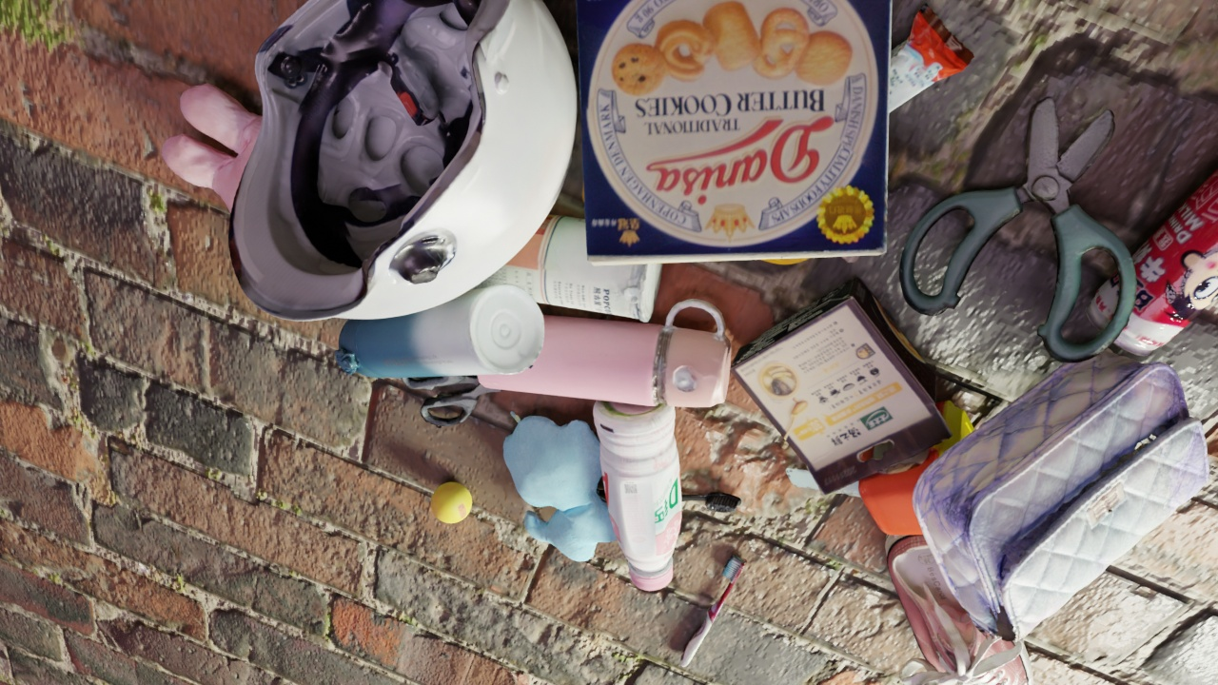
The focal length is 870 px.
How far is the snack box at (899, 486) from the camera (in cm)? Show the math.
Edge pixels: (874, 521), (972, 427)
Physical span across the view ≈ 10.5 cm
Apparent span = √((972 − 874)² + (521 − 427)²) = 136 px
Distance = focal length × physical span / apparent span = 870 × 10.5 / 136 = 67.2 cm
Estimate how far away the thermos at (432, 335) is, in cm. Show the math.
Edge pixels: (338, 336), (545, 330)
Physical span across the view ≈ 16.1 cm
Apparent span = √((545 − 338)² + (336 − 330)²) = 207 px
Distance = focal length × physical span / apparent span = 870 × 16.1 / 207 = 67.7 cm
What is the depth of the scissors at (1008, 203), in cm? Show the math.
Edge pixels: (1053, 99), (1053, 357)
Physical span across the view ≈ 16.8 cm
Apparent span = 357 − 99 = 258 px
Distance = focal length × physical span / apparent span = 870 × 16.8 / 258 = 56.7 cm
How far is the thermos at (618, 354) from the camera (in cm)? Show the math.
Edge pixels: (477, 377), (728, 375)
Physical span across the view ≈ 20.0 cm
Apparent span = √((728 − 477)² + (377 − 375)²) = 251 px
Distance = focal length × physical span / apparent span = 870 × 20.0 / 251 = 69.3 cm
